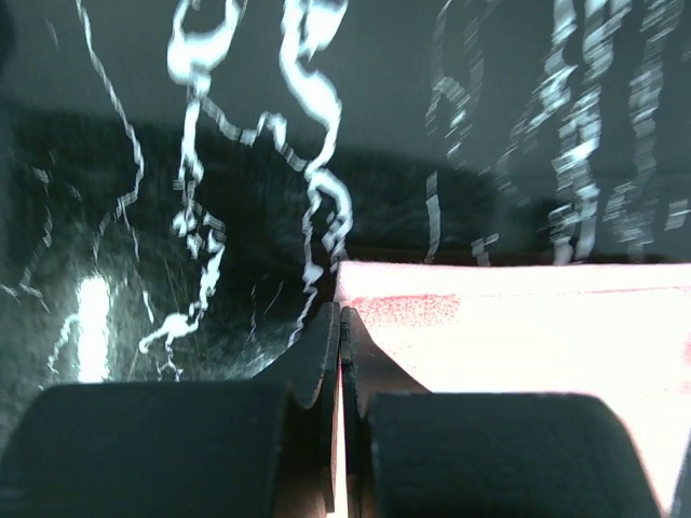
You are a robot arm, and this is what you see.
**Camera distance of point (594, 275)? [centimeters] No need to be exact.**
22 centimeters

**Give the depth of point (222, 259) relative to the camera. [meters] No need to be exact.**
0.16 meters

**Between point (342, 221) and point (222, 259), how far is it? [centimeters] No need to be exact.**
5 centimeters

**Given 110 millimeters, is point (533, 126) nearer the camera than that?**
No

